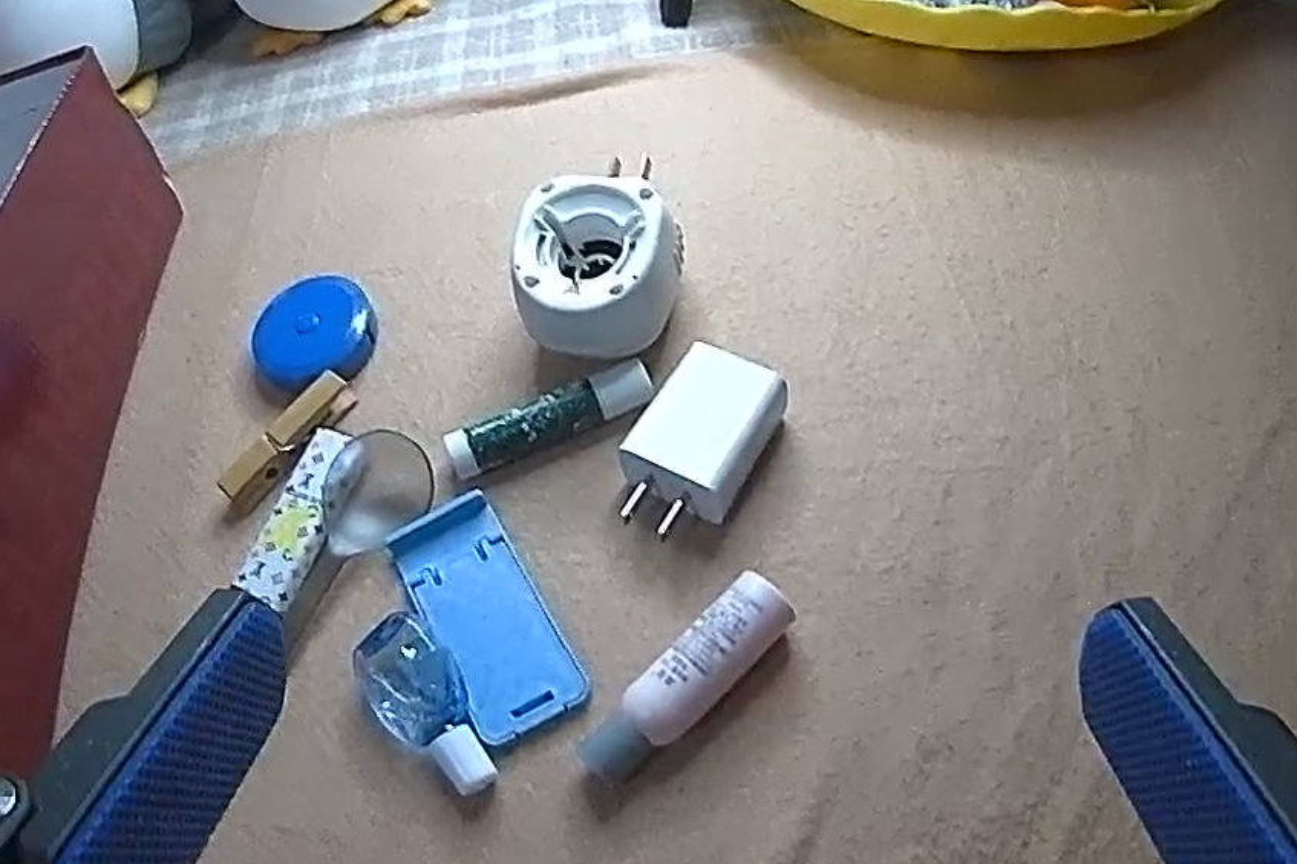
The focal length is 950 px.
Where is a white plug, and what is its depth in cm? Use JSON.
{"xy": [695, 443], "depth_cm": 28.5}
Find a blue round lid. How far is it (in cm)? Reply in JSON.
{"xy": [313, 325], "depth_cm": 33.9}
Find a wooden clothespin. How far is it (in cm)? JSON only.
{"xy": [322, 402], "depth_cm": 31.9}
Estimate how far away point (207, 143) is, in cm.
44.7
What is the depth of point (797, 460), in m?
0.303
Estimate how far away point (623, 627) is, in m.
0.273
